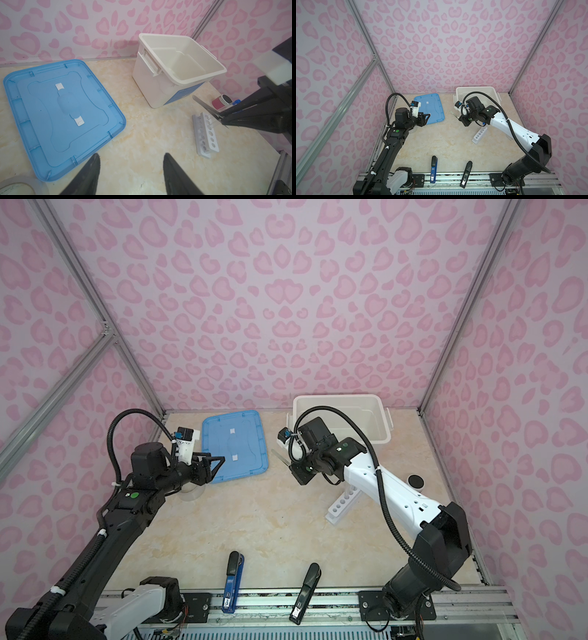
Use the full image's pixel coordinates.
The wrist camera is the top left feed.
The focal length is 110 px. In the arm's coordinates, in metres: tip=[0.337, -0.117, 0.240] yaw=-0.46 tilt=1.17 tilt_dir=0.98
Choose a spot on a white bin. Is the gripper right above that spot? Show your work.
White bin: at (147, 87)
Going straight down, the gripper lands at: (102, 182)
Gap right in the picture ≈ 0.122 m
Gap up in the picture ≈ 0.270 m
Picture right, in the arm's axes = (cos(yaw), sin(yaw)) = (cos(-0.46), sin(-0.46)) = (0.896, -0.444)
Picture up, in the arm's axes = (-sin(yaw), cos(yaw)) = (0.444, 0.896)
Move = gap right · picture right + gap up · picture up = 0.122 · (0.896, -0.444) + 0.270 · (0.444, 0.896) = (0.229, 0.188) m
Goal = tip + move = (0.337, -0.117) + (0.229, 0.188) = (0.566, 0.071) m
Distance to move = √(0.229² + 0.188²) = 0.296 m
Lined up (within 0.02 m)? 0.296 ≥ 0.02, so no
